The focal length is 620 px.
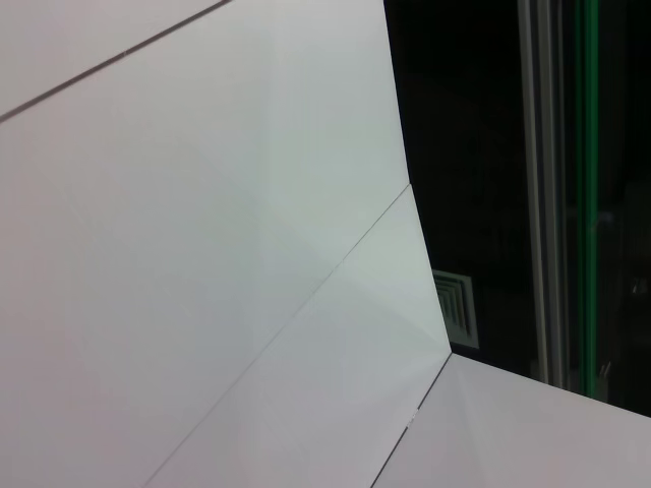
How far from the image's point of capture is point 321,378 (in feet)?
2.90

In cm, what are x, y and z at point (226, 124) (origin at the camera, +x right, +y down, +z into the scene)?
(-9.7, -12.9, 65.4)

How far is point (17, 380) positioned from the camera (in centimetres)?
52.9

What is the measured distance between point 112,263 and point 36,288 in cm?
7.3

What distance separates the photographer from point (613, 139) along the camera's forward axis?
205.3cm

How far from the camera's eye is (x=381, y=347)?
100.7 centimetres

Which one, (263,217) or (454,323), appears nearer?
(263,217)

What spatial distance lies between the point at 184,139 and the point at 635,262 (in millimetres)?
2226

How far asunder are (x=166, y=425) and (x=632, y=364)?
2662 millimetres

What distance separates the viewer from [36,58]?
486 mm

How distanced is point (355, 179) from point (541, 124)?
1387mm

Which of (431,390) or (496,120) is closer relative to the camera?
(431,390)

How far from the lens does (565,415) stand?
1.06 m

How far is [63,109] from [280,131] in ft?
0.87

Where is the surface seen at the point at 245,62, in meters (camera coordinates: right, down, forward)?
(-0.077, -0.195, 0.656)

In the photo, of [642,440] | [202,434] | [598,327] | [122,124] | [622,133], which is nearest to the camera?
[122,124]

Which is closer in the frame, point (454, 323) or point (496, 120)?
point (496, 120)

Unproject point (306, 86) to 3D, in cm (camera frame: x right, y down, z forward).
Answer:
(-1.4, -19.1, 74.0)

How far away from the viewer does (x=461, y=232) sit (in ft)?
8.42

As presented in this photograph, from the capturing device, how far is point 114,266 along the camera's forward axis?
58.4 cm

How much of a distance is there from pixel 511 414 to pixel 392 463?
0.23 meters

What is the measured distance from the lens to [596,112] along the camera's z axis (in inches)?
76.32

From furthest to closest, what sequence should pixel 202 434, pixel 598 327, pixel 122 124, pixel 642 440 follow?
pixel 598 327, pixel 642 440, pixel 202 434, pixel 122 124
